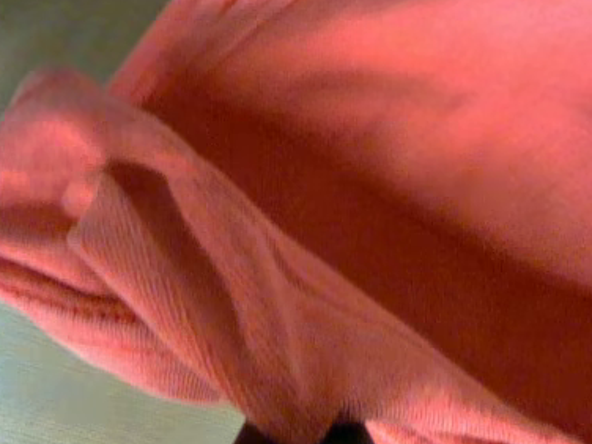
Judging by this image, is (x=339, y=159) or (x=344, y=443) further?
(x=339, y=159)

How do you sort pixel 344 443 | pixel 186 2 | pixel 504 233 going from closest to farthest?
1. pixel 344 443
2. pixel 186 2
3. pixel 504 233

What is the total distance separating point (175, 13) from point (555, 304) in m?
0.174

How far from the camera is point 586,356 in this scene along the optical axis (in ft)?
0.638

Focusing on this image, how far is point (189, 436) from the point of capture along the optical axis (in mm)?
193

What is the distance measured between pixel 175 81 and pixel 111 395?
0.115 meters

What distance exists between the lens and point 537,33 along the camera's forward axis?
182mm

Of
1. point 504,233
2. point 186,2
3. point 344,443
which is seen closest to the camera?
point 344,443

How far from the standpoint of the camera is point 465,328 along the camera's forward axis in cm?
18.7

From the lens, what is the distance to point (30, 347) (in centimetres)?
18.4

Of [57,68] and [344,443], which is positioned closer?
[344,443]

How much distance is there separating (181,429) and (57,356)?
2.05 inches

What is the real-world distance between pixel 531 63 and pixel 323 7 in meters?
0.080

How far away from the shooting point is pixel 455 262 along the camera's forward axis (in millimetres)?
189

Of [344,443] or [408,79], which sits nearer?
[344,443]

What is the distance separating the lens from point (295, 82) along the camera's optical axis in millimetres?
175

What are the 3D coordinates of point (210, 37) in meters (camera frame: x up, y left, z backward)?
(0.062, 0.029, -0.170)

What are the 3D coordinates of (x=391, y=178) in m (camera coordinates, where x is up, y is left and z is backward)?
(0.016, -0.035, -0.184)

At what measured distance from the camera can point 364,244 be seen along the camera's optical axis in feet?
0.595

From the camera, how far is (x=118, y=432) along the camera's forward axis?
0.625ft

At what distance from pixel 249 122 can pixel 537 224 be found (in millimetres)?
114

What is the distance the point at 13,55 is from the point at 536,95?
18.5cm

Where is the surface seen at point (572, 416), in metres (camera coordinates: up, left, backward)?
(-0.073, -0.104, -0.191)
